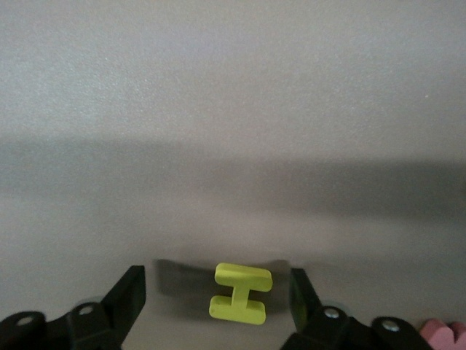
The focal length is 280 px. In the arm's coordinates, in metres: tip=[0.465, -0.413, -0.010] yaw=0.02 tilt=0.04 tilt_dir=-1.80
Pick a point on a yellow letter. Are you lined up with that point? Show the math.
Yellow letter: pixel (240, 293)
Going straight down, the gripper lands at: (217, 284)
Error right in the picture ~ 0.014 m
Error up in the picture ~ 0.001 m
Picture right, in the arm's axes = (cos(yaw), sin(yaw)) = (cos(0.02), sin(0.02)) = (1.000, 0.020)
Picture up, in the arm's axes = (-sin(yaw), cos(yaw)) = (-0.020, 1.000)
Move = error right * picture right + error up * picture up = 0.014 * (1.000, 0.020) + 0.001 * (-0.020, 1.000) = (0.014, 0.001) m
Goal = tip + move = (0.465, -0.413) + (0.014, 0.001) = (0.479, -0.412) m
Distance to move = sqrt(0.014**2 + 0.001**2) = 0.014 m
Lined up (within 0.02 m)? 0.014 < 0.02, so yes
